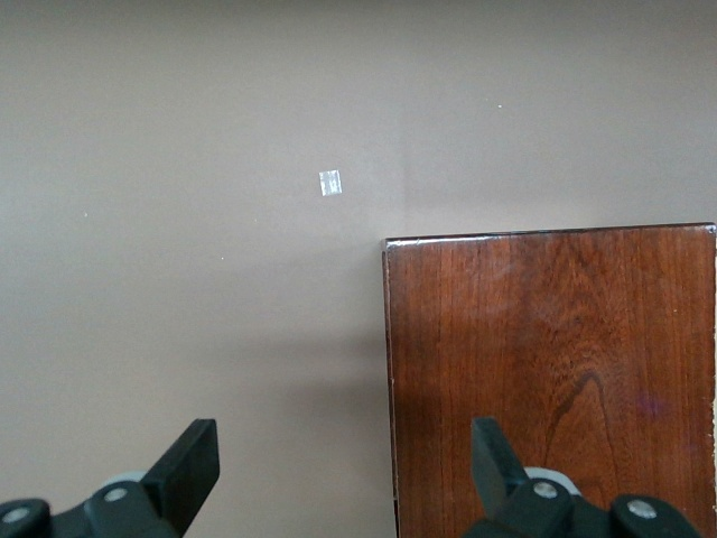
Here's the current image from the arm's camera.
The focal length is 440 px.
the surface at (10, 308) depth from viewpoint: 56.4 centimetres
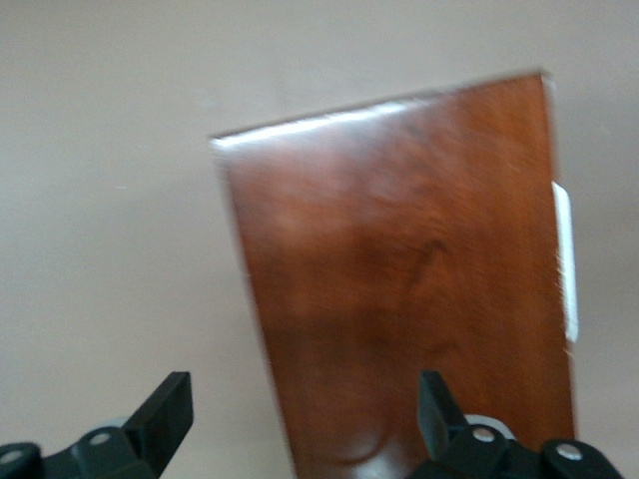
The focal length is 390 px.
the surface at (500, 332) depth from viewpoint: 32.3 centimetres
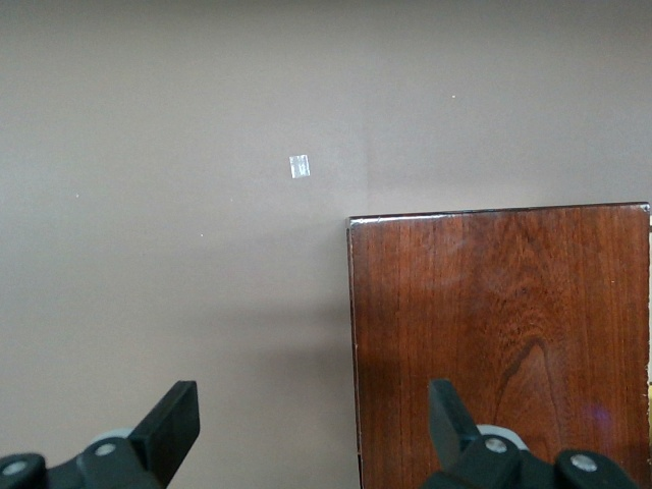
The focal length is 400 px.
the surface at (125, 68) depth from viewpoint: 54.3 centimetres
